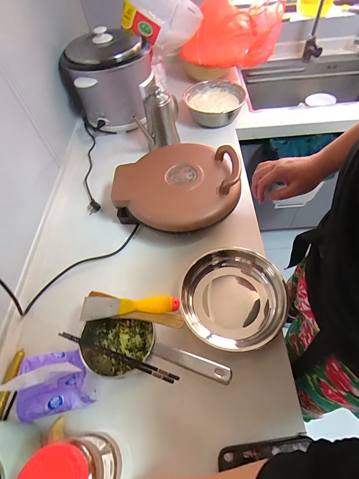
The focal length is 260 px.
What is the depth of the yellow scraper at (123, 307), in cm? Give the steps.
Endpoints: (81, 309), (179, 300)
Actual span ~ 19.3 cm
Apparent span = sqrt((179 - 81)**2 + (309 - 300)**2) = 98 px
Depth = focal length * actual span / apparent span = 260 * 19.3 / 98 = 51.2 cm
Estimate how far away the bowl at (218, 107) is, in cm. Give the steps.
Endpoints: (182, 100), (245, 100)
Actual span ~ 24.3 cm
Apparent span = 245 - 182 = 63 px
Depth = focal length * actual span / apparent span = 260 * 24.3 / 63 = 100.3 cm
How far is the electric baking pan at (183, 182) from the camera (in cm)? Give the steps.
Endpoints: (111, 187), (241, 187)
Actual span ~ 36.0 cm
Apparent span = 241 - 111 = 130 px
Depth = focal length * actual span / apparent span = 260 * 36.0 / 130 = 72.0 cm
